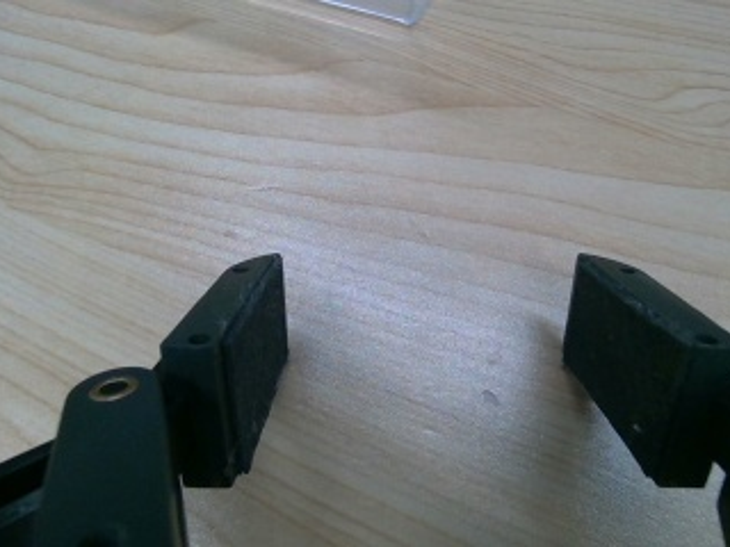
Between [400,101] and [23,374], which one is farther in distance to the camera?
[400,101]

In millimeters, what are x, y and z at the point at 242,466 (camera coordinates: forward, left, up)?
(71, 17, -27)

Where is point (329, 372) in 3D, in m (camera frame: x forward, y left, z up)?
(0.106, 0.007, -0.021)

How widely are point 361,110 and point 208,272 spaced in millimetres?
64

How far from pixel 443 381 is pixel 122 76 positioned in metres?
0.13

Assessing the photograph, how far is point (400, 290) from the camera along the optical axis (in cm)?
11.5

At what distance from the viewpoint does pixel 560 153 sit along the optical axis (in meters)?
0.13

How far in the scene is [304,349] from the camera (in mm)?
109

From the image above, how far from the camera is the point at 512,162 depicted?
0.13 metres

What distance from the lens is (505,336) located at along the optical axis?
0.11 m

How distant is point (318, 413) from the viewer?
10.2 centimetres

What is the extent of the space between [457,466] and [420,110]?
9.7 centimetres

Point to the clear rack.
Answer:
(379, 7)

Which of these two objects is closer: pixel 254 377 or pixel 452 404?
pixel 254 377

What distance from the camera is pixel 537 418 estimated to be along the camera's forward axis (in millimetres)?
99

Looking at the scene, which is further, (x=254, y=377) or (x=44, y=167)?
(x=44, y=167)

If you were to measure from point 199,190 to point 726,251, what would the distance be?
133 millimetres

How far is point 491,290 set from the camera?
11.4 centimetres
